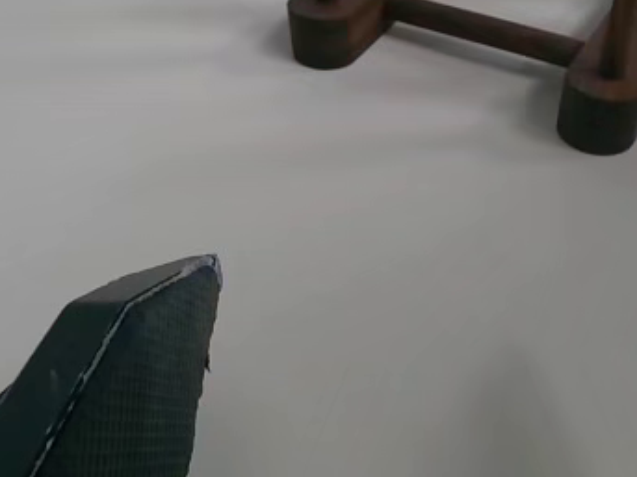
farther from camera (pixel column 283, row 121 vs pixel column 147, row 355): pixel column 283, row 121
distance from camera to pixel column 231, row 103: 22 centimeters
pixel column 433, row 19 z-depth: 24 centimeters
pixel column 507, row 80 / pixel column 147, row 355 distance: 17 centimeters
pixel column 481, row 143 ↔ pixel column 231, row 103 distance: 7 centimeters
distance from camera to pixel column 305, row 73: 23 centimeters
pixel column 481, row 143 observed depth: 20 centimeters
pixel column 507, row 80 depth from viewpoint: 22 centimeters
